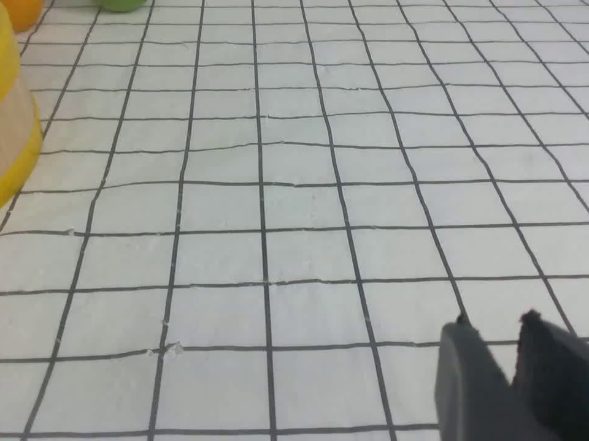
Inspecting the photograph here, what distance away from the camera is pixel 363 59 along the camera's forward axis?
1.531 feet

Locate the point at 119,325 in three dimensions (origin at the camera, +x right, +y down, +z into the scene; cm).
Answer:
(-8.3, 5.0, 26.1)

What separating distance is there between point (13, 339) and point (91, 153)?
14.6 centimetres

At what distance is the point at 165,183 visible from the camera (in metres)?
0.340

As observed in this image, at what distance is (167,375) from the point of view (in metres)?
0.241

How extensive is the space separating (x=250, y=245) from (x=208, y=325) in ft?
0.187

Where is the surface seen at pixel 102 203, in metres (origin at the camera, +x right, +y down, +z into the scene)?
(-0.113, -0.010, 0.324)

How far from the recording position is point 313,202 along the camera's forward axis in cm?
33.0

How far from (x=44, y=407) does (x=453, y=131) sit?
0.301m

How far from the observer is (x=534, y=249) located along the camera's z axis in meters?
0.305

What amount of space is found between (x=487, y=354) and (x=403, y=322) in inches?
6.79

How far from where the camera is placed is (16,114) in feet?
1.063

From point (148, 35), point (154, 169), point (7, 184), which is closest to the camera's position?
point (7, 184)

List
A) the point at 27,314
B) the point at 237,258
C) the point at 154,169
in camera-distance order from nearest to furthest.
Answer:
the point at 27,314
the point at 237,258
the point at 154,169

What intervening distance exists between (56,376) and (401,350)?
154 millimetres

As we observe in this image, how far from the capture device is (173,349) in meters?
0.251

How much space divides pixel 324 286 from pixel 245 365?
0.061m

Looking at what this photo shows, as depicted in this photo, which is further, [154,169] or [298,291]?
[154,169]

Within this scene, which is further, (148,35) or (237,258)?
(148,35)

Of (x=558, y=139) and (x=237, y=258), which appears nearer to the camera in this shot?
(x=237, y=258)

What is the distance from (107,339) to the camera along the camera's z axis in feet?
0.835

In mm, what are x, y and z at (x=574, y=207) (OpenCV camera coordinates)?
(163, -7, 331)

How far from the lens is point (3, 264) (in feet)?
0.941
